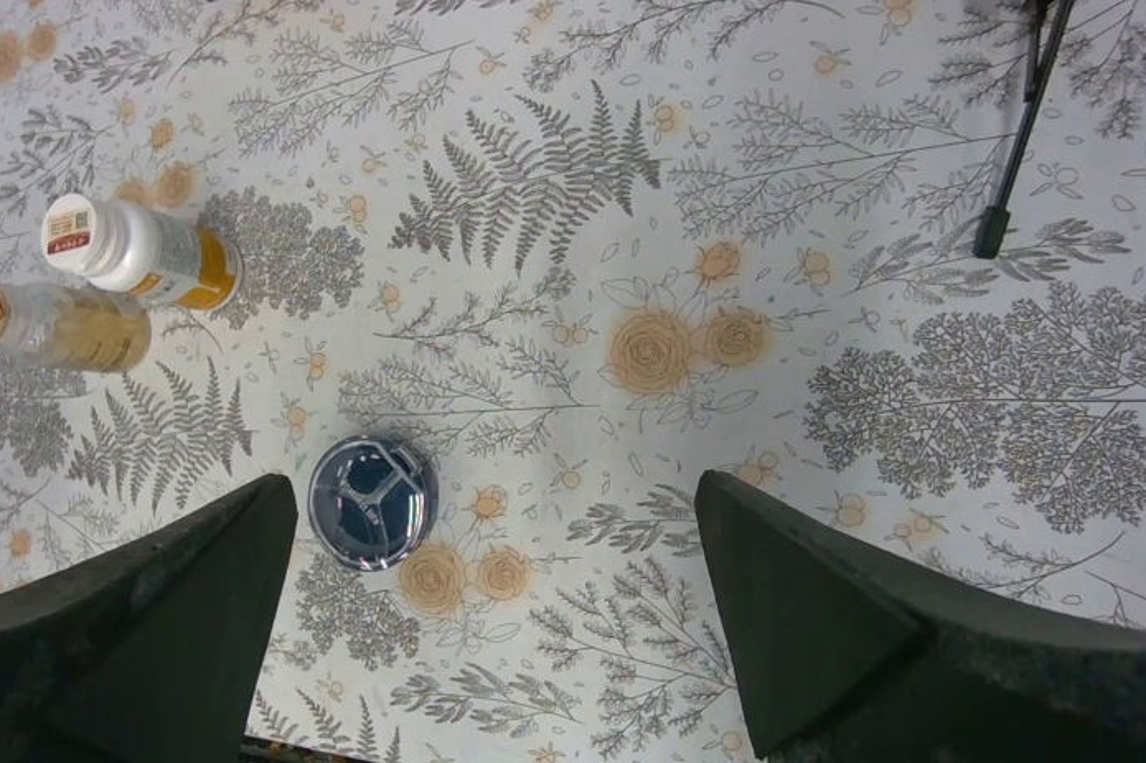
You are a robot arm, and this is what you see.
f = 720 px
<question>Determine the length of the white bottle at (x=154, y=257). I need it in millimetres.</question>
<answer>108</answer>
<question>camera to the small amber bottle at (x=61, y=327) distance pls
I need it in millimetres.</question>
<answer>410</answer>
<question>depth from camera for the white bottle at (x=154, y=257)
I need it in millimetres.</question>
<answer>383</answer>
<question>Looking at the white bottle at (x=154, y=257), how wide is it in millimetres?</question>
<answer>45</answer>
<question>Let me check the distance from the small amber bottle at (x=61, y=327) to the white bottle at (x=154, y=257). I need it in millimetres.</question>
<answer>80</answer>
